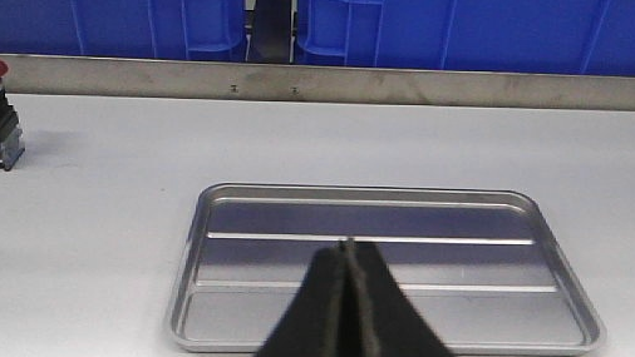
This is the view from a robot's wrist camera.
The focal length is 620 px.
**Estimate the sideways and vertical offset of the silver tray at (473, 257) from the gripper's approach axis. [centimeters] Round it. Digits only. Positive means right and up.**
8, -15

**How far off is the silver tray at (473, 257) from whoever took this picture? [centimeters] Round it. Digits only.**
40

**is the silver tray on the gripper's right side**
yes

